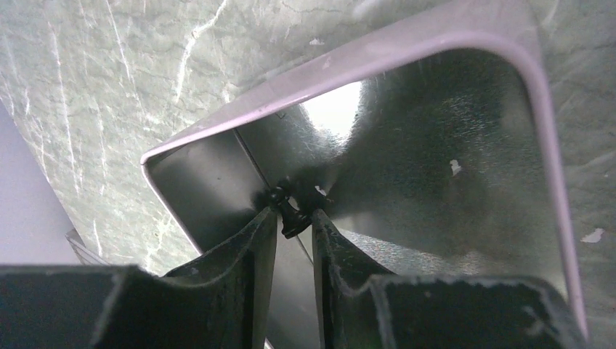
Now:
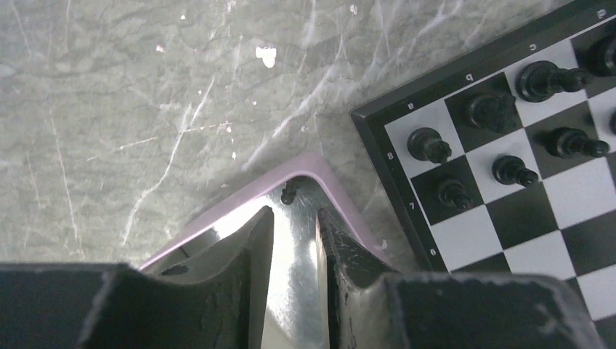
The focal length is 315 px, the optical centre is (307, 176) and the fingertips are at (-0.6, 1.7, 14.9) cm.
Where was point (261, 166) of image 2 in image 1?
[393, 13]
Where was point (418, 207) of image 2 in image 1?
out of view
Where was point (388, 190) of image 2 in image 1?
out of view
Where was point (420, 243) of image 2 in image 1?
out of view
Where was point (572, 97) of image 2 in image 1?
out of view
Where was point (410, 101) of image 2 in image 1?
out of view
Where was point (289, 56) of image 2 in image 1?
out of view
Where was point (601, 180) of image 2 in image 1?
out of view
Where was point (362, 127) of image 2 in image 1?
out of view
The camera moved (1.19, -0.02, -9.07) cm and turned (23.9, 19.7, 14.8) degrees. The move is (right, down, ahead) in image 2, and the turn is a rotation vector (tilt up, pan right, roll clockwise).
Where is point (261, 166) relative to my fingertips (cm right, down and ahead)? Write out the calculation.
Match in image 1: (393, 13)
Lens distortion: small
Corrected for the turn = (393, 13) rotated by (-23.9, -19.7, -14.8) degrees = (256, 157)
Shift in y = 157 - 166 = -9 px, too small to triangulate
Estimated depth: about 19.4 cm
Right of the camera = (x - centre x) * depth / focal length = (261 - 307) * 19.4 / 315 = -2.8 cm
Down from the camera = (y - centre y) * depth / focal length = (166 - 176) * 19.4 / 315 = -0.6 cm
Offset = (right, down, depth) - fingertips = (-2.8, -0.6, 19.4) - (-0.6, 1.7, 14.9) = (-2.2, -2.3, 4.5) cm
Would the fingertips close on that exact spot? no
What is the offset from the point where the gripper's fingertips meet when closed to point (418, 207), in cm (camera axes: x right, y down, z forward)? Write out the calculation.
Match in image 1: out of view, so can't triangulate
Estimated depth: about 17.7 cm
Right of the camera = (x - centre x) * depth / focal length = (418 - 307) * 17.7 / 315 = 6.2 cm
Down from the camera = (y - centre y) * depth / focal length = (207 - 176) * 17.7 / 315 = 1.7 cm
Offset = (right, down, depth) - fingertips = (6.2, 1.7, 17.7) - (-0.6, 1.7, 14.9) = (6.8, 0.0, 2.8) cm
Would the fingertips close on that exact spot? no
